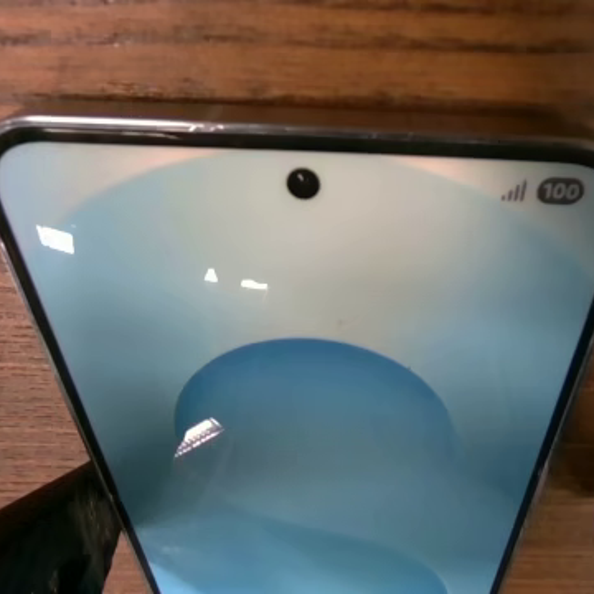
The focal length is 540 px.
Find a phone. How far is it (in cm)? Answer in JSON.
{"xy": [319, 289], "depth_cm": 6.6}
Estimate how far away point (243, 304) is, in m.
0.067
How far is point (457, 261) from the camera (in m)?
0.064
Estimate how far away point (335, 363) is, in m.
0.073
